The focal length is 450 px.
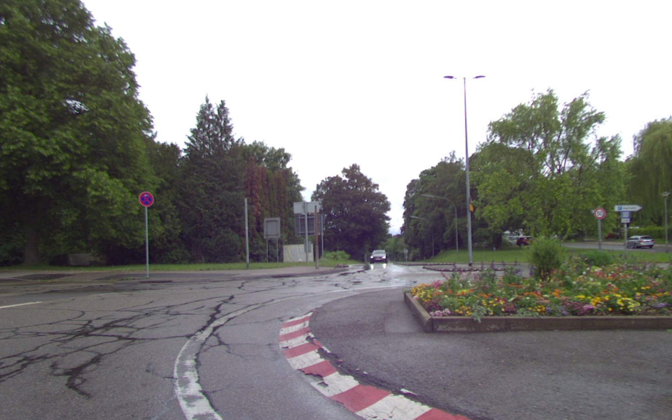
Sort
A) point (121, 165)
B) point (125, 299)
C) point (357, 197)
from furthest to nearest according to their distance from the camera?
point (357, 197), point (121, 165), point (125, 299)

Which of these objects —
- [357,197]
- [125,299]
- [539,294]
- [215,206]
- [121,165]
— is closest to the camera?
[539,294]

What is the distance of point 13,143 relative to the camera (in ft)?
69.5

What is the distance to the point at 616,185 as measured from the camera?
42.4m

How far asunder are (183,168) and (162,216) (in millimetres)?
4269

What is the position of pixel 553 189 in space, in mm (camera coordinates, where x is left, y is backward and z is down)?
(-19423, -40823, -1712)

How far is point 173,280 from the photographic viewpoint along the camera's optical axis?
17.3 meters

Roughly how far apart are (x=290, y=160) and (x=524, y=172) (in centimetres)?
2623

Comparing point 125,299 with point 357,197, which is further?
point 357,197

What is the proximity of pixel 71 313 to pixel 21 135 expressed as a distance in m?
15.9

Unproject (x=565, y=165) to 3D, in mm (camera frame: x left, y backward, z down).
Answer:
(-22166, -44298, -4118)

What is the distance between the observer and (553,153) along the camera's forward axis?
41473mm

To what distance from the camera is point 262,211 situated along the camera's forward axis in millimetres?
39636

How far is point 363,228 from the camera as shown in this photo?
252 feet

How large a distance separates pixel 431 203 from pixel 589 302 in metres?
71.1

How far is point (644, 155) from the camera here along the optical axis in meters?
54.4

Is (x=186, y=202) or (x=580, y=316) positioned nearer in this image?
(x=580, y=316)

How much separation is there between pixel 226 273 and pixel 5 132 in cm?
1251

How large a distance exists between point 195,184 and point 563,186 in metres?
31.0

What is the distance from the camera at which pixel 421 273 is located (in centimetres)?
2054

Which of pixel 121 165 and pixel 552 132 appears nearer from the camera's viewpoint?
pixel 121 165

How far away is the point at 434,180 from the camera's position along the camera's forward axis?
80279 mm

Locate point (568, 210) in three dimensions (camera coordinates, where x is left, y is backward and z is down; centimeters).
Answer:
(-2172, -4259, 5)
